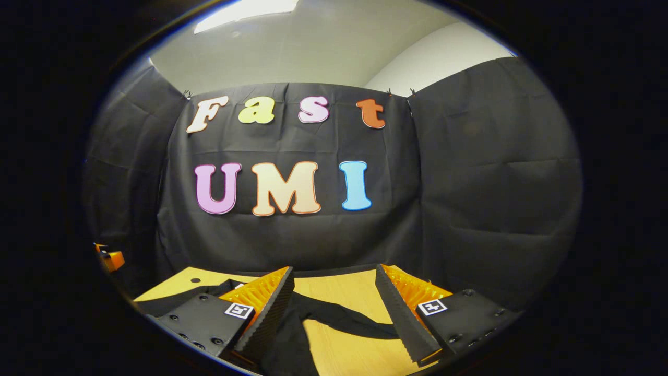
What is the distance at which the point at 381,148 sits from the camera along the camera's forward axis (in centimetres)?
100.1

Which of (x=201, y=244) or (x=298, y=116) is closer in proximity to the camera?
(x=201, y=244)

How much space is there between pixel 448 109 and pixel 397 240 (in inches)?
40.90

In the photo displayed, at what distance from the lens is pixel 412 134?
106.3cm

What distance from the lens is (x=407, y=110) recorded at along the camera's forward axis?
1093mm

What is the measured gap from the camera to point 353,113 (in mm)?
983

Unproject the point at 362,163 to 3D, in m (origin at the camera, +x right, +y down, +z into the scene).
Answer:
(0.193, -0.269, 0.957)

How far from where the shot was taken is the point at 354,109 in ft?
3.243

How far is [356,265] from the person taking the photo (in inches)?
36.95

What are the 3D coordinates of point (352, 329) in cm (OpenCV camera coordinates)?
(6.1, 38.6, 34.5)

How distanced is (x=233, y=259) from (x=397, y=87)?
2.260 metres

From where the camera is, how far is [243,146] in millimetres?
817

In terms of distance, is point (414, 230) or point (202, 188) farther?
point (414, 230)

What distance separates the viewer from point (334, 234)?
89.8cm

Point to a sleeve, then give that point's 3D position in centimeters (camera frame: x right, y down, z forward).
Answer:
(345, 324), at (4.4, 38.5, 37.3)

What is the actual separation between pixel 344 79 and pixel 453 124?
2146mm

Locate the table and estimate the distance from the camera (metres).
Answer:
[345, 287], 0.630 metres

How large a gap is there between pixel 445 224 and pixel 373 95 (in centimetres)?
115.2
